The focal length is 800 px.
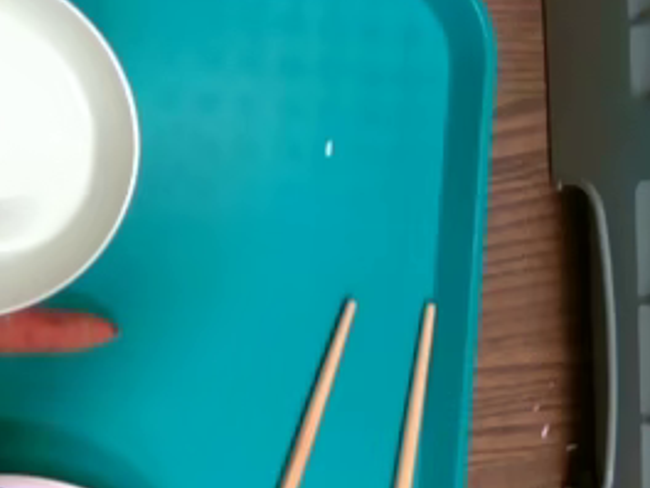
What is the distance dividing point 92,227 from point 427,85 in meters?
0.16

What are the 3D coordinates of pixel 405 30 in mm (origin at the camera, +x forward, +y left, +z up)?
(355, -35, 94)

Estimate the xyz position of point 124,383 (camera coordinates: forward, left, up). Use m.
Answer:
(0.329, 0.084, -0.058)

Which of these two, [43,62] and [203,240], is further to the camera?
[203,240]

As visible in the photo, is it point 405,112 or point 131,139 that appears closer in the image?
point 131,139

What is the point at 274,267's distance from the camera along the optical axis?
345 millimetres

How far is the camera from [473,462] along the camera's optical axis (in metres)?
0.39

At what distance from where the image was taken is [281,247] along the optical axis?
0.35 m

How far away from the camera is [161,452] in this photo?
1.103ft

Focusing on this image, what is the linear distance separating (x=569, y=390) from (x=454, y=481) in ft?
0.27

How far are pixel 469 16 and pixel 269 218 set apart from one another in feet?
0.41

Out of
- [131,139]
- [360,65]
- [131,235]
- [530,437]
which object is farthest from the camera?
[530,437]

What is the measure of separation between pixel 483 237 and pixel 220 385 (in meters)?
0.14

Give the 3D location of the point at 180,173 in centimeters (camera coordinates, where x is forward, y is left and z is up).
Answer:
(32.9, 6.0, 2.9)

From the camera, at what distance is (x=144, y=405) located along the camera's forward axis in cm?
33.2

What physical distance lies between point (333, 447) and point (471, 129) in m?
0.15

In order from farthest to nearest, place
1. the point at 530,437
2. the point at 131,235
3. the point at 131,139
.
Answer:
the point at 530,437, the point at 131,235, the point at 131,139

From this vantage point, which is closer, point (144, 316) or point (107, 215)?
point (107, 215)

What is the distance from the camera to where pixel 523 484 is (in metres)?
0.40

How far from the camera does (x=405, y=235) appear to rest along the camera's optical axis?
364mm

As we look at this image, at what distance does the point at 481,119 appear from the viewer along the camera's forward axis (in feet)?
1.17

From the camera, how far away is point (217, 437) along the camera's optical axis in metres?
0.34

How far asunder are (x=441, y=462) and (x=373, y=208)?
12.2cm
